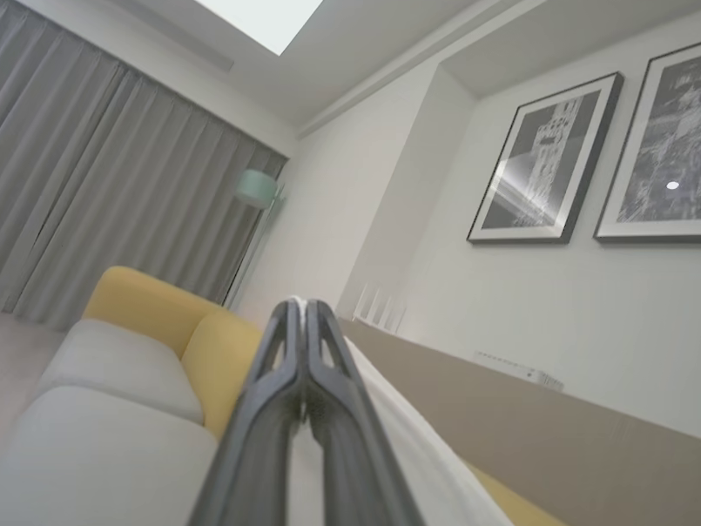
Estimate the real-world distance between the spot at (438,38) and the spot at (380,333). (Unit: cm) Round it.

152 centimetres

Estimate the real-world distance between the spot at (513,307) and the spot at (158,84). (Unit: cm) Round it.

315 centimetres

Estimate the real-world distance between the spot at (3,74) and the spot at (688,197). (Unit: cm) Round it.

384 centimetres

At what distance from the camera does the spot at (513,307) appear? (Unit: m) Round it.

1.45 metres

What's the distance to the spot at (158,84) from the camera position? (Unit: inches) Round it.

128 inches

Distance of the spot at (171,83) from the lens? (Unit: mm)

3268 millimetres

